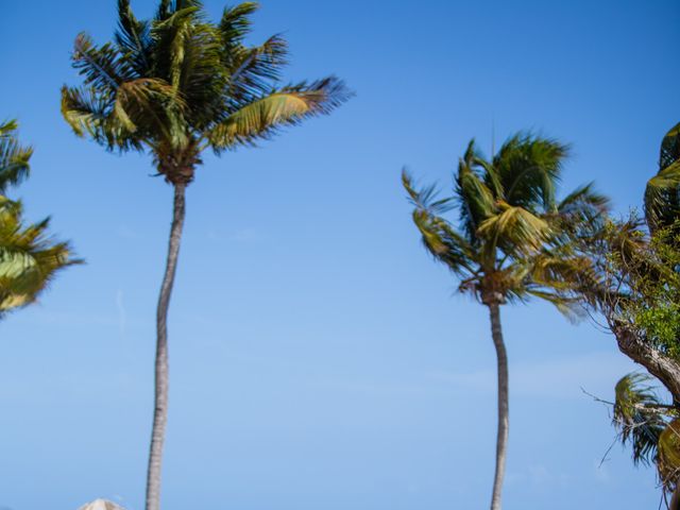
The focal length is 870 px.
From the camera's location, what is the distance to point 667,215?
1767 cm

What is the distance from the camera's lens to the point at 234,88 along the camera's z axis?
1734 cm

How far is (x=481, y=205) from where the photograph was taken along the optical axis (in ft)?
67.8

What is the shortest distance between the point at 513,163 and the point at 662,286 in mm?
6924

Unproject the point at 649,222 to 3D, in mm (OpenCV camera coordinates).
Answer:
(6151, -644, 17266)

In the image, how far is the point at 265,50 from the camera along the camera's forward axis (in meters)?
17.2

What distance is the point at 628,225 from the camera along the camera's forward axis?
1617cm

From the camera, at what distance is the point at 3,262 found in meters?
16.8

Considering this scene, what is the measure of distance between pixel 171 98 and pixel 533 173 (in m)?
9.03

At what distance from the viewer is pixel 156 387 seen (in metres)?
15.4

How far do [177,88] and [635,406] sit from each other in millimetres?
9922

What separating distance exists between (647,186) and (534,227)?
2.78 metres

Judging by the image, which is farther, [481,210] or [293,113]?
[481,210]

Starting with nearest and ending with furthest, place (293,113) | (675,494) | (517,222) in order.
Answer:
1. (675,494)
2. (293,113)
3. (517,222)

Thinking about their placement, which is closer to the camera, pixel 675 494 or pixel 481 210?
pixel 675 494

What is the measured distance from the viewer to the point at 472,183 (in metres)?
21.0

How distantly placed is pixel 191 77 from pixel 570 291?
30.2ft

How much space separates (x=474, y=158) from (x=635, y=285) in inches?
285

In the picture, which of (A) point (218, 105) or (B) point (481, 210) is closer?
(A) point (218, 105)

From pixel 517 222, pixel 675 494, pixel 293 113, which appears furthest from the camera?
pixel 517 222

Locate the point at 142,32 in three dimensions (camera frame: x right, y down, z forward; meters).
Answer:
(-3.80, -4.29, 16.77)

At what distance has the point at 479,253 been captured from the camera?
20.7 m

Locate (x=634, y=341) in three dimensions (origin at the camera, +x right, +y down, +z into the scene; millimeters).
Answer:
(4605, 1353, 13578)
